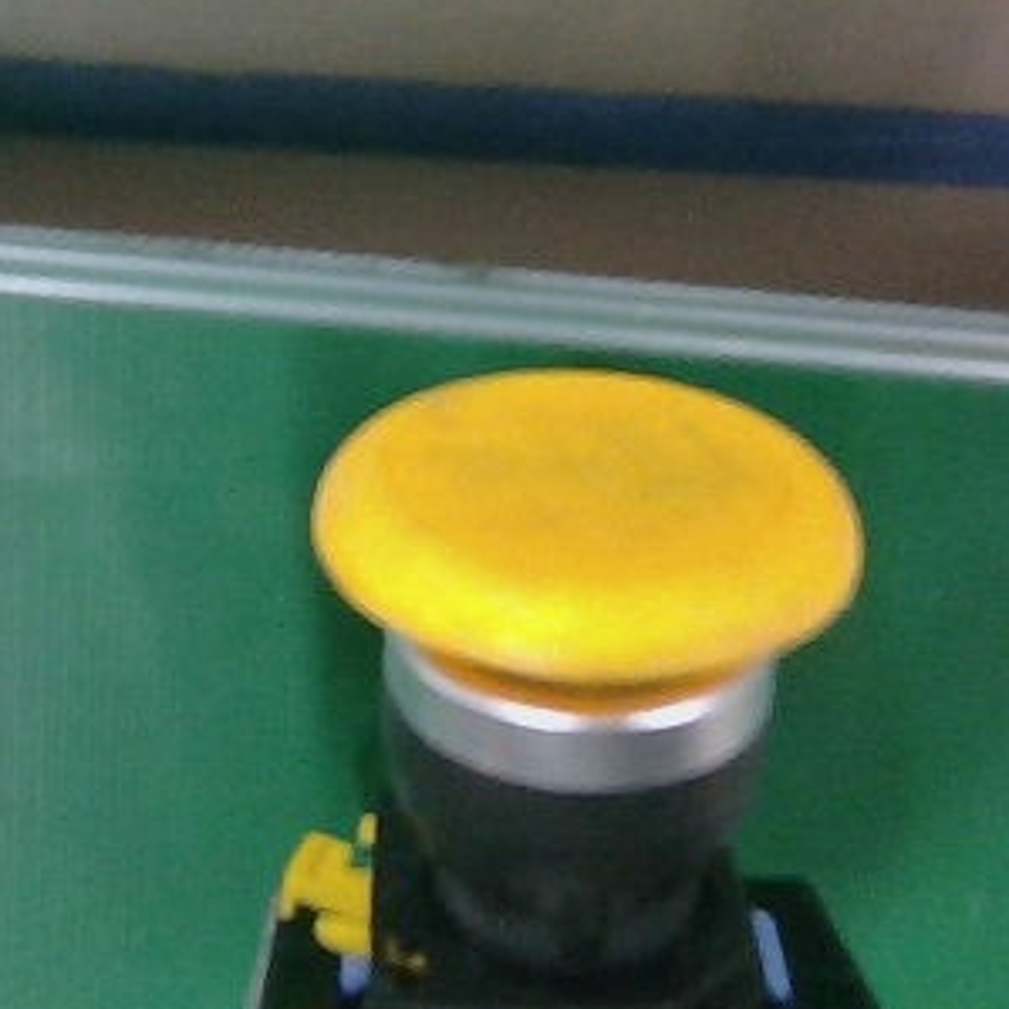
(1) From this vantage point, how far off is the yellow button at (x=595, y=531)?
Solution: 124 mm
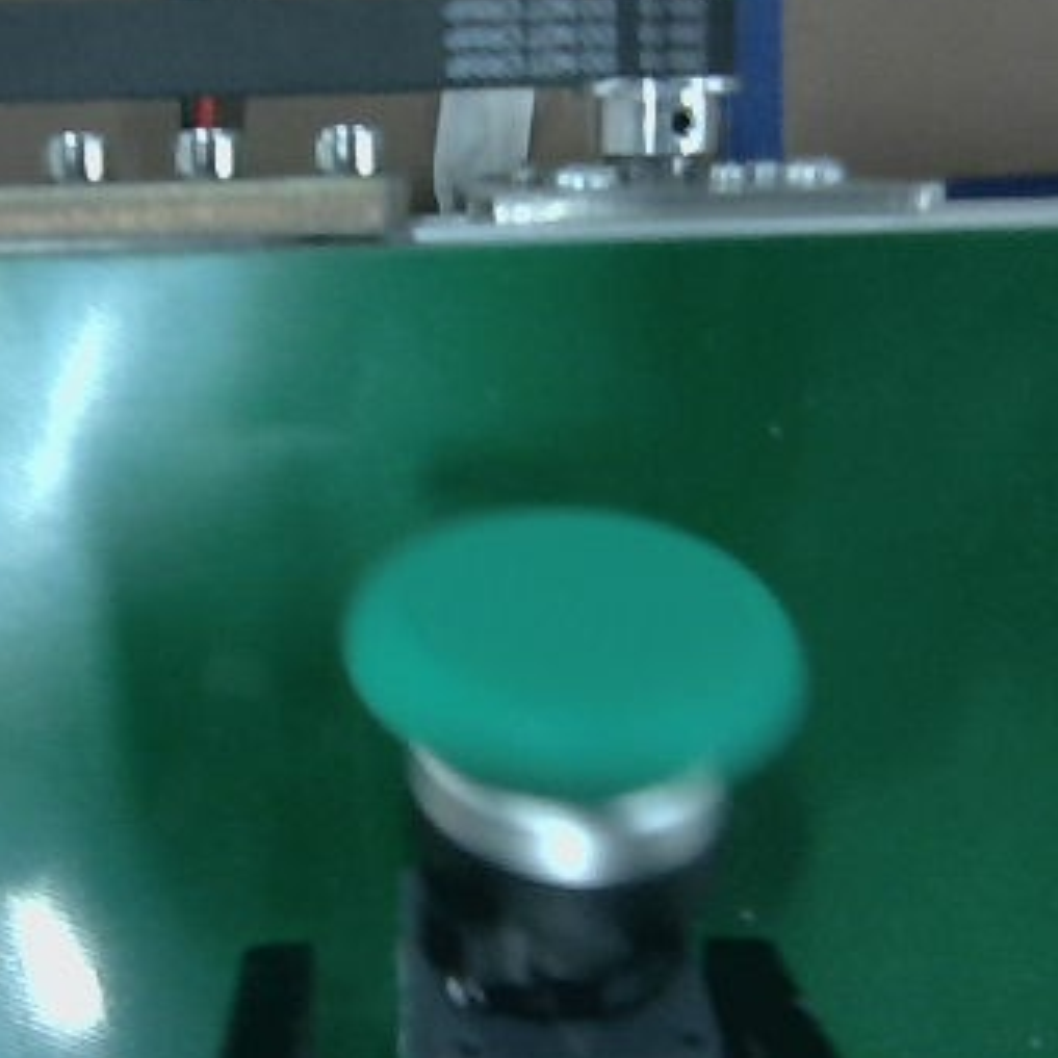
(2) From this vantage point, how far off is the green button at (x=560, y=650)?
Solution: 123 mm
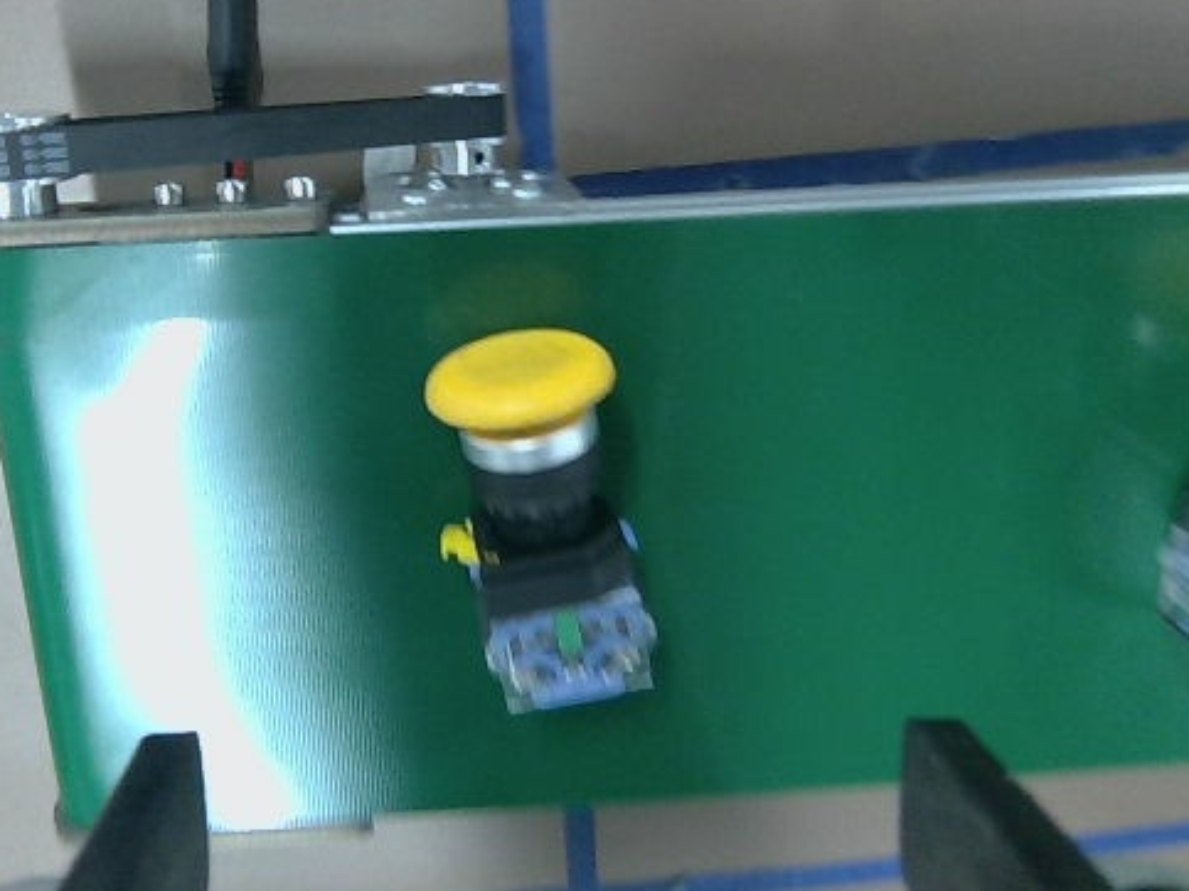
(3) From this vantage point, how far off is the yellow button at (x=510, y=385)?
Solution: 245 mm
